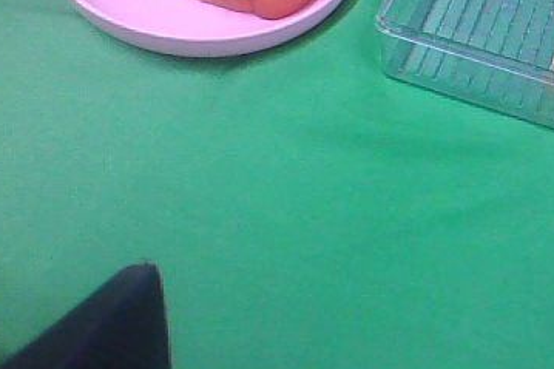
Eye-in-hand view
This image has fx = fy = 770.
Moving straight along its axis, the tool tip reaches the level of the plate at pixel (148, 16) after 37.9 cm.
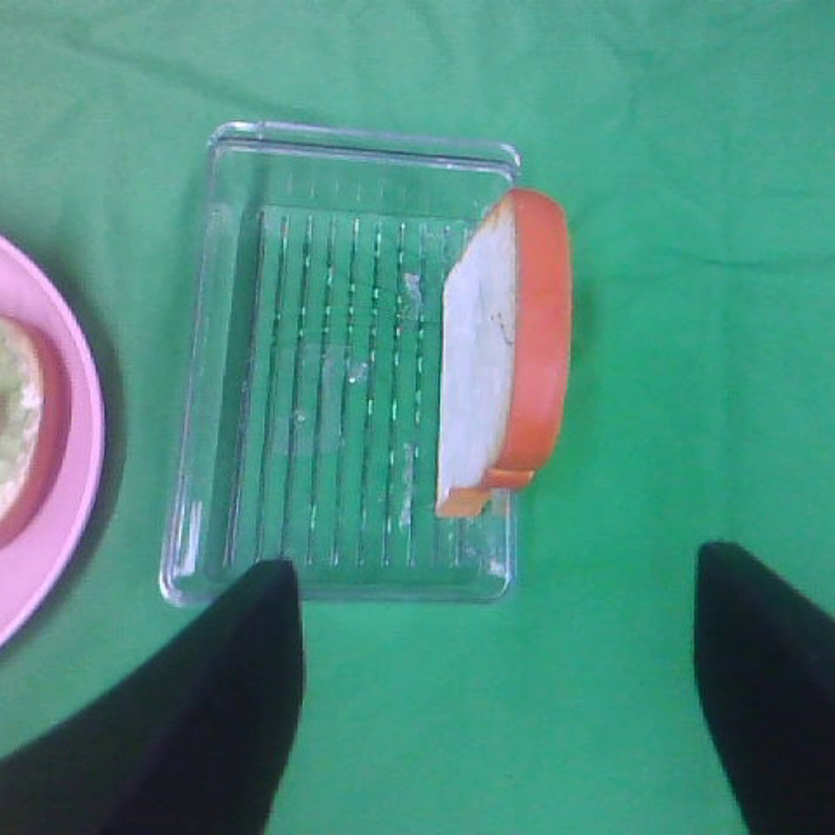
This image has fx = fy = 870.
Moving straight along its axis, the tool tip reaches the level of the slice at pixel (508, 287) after 17.8 cm.
